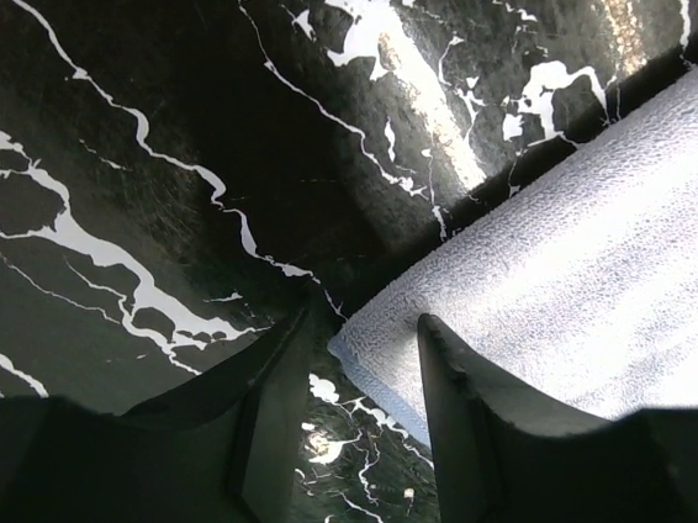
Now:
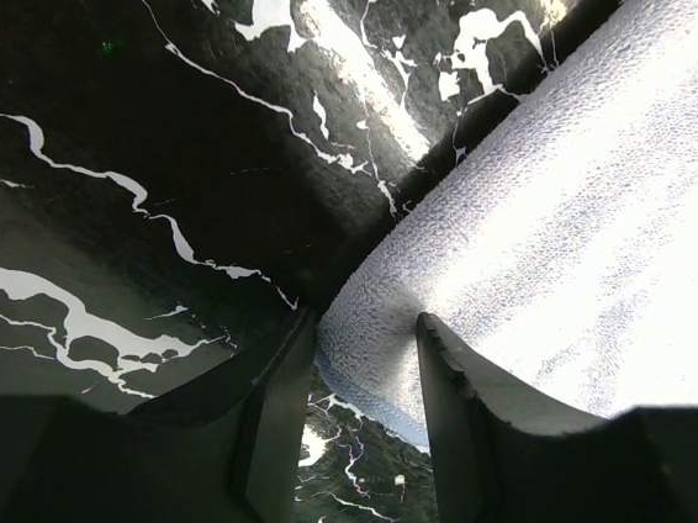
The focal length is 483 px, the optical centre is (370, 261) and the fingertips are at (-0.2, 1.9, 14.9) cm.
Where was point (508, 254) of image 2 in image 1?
[546, 290]
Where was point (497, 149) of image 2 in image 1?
[551, 189]
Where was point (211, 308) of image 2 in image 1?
[263, 300]
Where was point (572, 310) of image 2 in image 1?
[603, 355]
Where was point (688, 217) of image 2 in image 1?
out of view
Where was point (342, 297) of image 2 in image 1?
[378, 301]
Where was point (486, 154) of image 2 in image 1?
[539, 192]
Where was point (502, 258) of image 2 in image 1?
[539, 292]
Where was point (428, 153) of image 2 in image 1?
[483, 186]
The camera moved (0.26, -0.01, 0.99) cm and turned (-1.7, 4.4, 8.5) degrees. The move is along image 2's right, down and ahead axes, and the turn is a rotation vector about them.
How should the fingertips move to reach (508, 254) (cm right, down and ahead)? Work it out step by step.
Match in image 1: (546, 290)
Lens distortion: small
Without the rotation = (546, 290) rotated by (1.7, -4.4, -8.5) degrees = (506, 252)
Parallax in x = 506 - 508 = -2 px, too small to triangulate
Depth by eye ≈ 15.2 cm
Right of the camera = (x - centre x) * depth / focal length = (508 - 370) * 15.2 / 483 = 4.3 cm
Down from the camera = (y - centre y) * depth / focal length = (254 - 261) * 15.2 / 483 = -0.2 cm
Offset = (right, down, depth) - fingertips = (4.3, -0.2, 15.2) - (-0.2, 1.9, 14.9) = (4.5, -2.1, 0.3) cm
Between the fingers? no
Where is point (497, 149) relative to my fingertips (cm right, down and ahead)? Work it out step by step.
Match in image 1: (551, 189)
Lens distortion: small
Without the rotation = (551, 189) rotated by (1.7, -4.4, -8.5) degrees = (498, 153)
Parallax in y = 153 - 149 = 4 px, too small to triangulate
Depth by eye ≈ 13.4 cm
Right of the camera = (x - centre x) * depth / focal length = (497 - 370) * 13.4 / 483 = 3.5 cm
Down from the camera = (y - centre y) * depth / focal length = (149 - 261) * 13.4 / 483 = -3.1 cm
Offset = (right, down, depth) - fingertips = (3.5, -3.1, 13.4) - (-0.2, 1.9, 14.9) = (3.7, -5.0, -1.5) cm
Between the fingers? no
